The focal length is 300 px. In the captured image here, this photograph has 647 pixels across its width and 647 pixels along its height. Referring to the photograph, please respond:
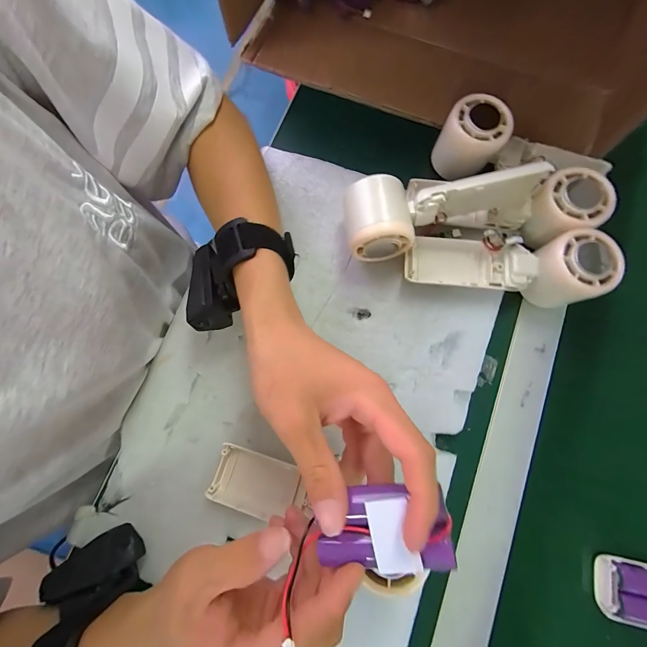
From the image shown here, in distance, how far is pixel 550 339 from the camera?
0.29 meters

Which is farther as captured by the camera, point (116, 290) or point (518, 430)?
point (518, 430)

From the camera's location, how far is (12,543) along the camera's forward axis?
22.8cm

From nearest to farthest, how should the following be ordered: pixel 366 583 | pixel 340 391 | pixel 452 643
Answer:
pixel 340 391 < pixel 366 583 < pixel 452 643

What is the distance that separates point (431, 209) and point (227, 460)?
0.27 meters

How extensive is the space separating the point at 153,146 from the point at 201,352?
0.17m

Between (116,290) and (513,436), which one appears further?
(513,436)

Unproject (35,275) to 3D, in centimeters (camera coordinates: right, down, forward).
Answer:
(-14.8, -2.5, 15.6)

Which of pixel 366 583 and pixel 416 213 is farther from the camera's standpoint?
pixel 416 213

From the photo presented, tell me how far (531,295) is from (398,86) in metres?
0.26

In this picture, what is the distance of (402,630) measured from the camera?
0.35 meters

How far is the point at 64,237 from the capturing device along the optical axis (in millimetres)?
163

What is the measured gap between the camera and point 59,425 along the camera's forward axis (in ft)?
0.69

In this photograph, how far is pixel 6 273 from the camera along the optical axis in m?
0.15

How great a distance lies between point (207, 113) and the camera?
22.8cm

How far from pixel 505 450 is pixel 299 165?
34.1 centimetres

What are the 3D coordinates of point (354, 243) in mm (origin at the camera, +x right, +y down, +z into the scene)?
(26, -68, 259)

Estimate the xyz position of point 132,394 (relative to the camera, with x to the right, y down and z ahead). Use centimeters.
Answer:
(-16.6, 6.2, 26.3)

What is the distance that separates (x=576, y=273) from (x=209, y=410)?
12.89 inches

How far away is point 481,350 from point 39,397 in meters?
0.33

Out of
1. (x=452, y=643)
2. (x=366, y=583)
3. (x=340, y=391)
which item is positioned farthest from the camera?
(x=452, y=643)

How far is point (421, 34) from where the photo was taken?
0.35m

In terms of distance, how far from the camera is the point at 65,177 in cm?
16.7
